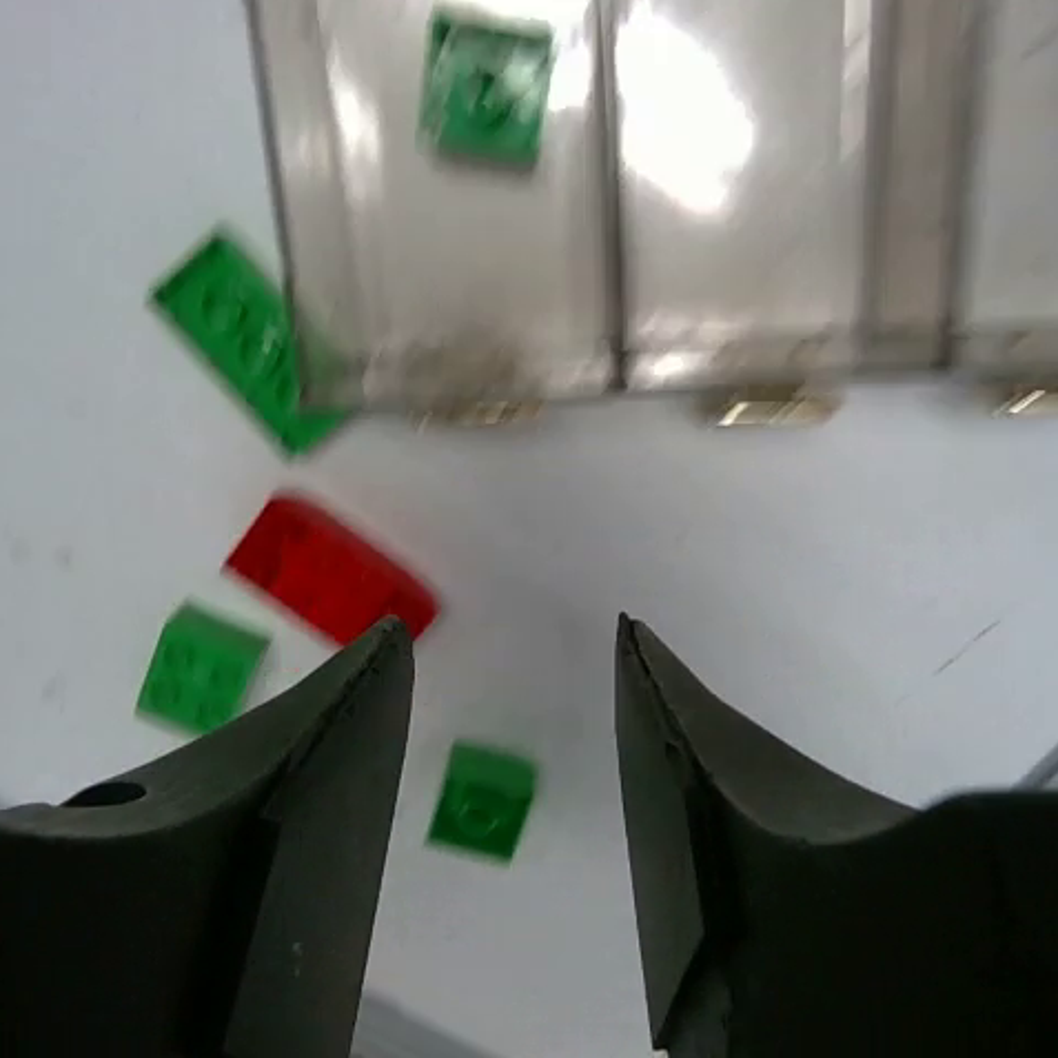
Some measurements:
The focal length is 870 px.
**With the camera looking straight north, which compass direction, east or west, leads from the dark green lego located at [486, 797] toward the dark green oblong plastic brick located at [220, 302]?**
West

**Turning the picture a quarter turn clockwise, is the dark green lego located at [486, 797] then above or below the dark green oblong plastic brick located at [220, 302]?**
Below

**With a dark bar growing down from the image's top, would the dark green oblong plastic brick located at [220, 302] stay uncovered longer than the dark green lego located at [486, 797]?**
No

